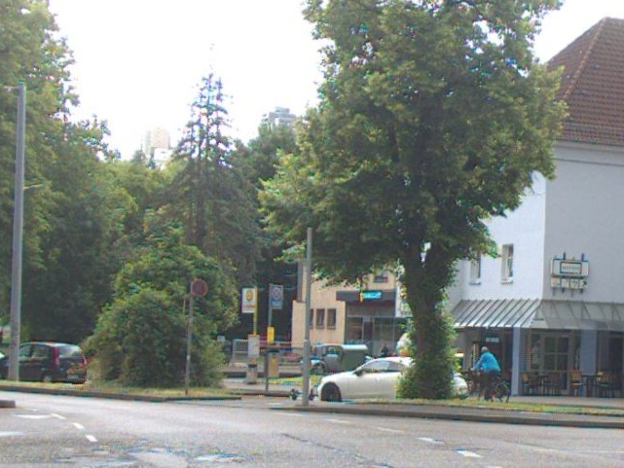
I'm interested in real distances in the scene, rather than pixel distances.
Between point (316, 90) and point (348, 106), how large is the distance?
0.80 m

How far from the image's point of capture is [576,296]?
185 ft

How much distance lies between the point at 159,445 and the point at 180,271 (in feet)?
75.1

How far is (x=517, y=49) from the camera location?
1352 inches

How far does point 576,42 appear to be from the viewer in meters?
63.9

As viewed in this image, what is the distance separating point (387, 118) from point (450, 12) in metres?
2.80

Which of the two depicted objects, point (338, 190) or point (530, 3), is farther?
point (338, 190)

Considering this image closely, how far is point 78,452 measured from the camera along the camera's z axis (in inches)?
820

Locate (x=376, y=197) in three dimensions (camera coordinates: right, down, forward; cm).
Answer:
(161, -88, 3935)

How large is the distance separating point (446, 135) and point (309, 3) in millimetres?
4509

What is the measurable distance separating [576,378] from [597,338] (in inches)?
107

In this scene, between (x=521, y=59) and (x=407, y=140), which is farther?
(x=407, y=140)

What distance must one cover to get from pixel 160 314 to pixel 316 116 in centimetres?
999

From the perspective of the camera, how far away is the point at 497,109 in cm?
3412

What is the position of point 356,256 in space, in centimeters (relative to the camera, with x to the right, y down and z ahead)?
(111, 53, 3882)

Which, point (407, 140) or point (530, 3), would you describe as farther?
point (407, 140)

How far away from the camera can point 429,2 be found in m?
36.3

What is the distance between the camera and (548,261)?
184 ft

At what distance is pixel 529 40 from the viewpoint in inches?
1457

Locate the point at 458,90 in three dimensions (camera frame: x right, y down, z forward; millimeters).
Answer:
(3412, -3187, 36747)

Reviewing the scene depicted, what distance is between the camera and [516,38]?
35.0 meters
